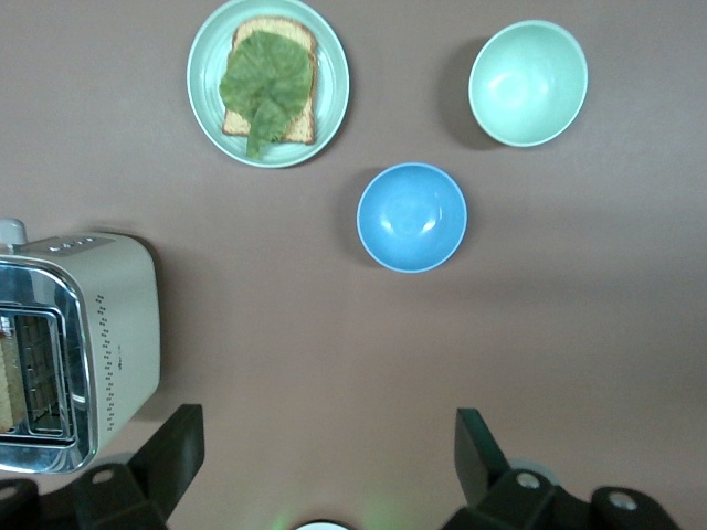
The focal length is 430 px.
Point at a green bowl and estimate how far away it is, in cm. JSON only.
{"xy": [528, 77], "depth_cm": 52.7}
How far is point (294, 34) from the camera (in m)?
0.510
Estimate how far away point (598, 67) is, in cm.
53.3
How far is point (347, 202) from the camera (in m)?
0.581
